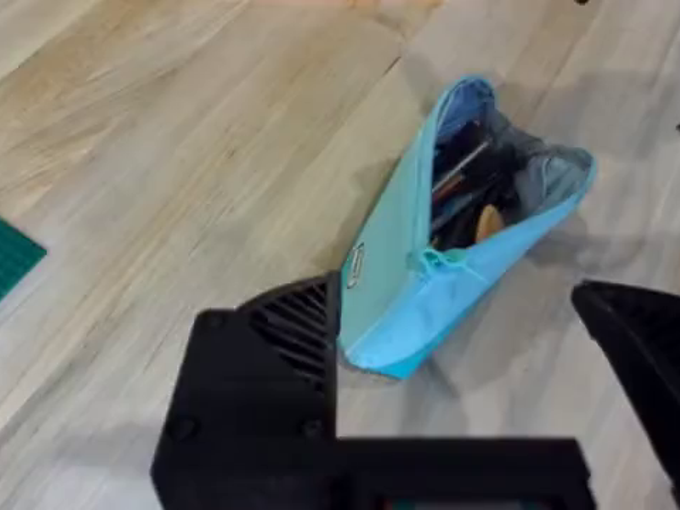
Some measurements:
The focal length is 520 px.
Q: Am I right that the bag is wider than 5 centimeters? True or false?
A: True.
